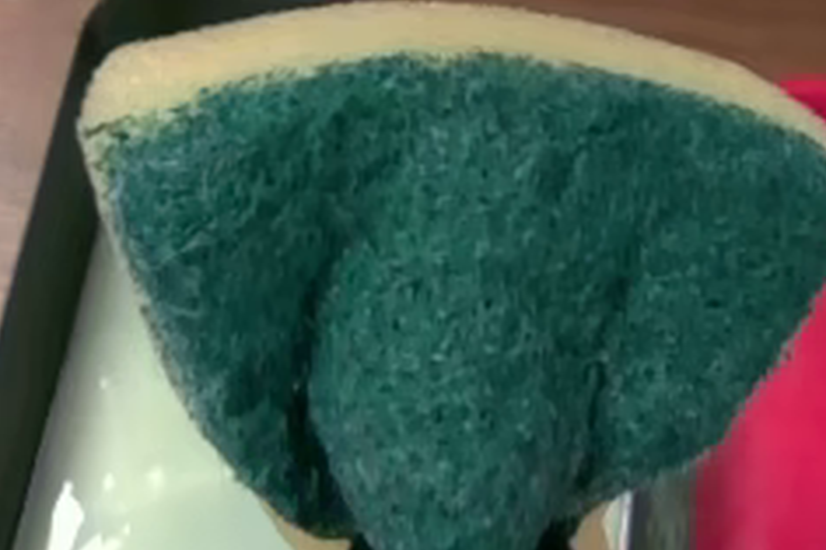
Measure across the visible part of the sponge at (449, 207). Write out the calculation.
Actual span ~ 4.1 cm
Opposite edges: (222, 453), (613, 32)
Span in the image = sqrt((613 - 222)**2 + (453 - 32)**2) = 575 px
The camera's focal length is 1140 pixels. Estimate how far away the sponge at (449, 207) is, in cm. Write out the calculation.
Depth = focal length * actual span / span in the image = 1140 * 4.1 / 575 = 8.1 cm
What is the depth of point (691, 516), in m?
0.303
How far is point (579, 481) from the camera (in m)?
0.086
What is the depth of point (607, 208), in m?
0.079
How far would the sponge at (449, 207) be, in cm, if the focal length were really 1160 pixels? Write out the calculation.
Depth = focal length * actual span / span in the image = 1160 * 4.1 / 575 = 8.3 cm
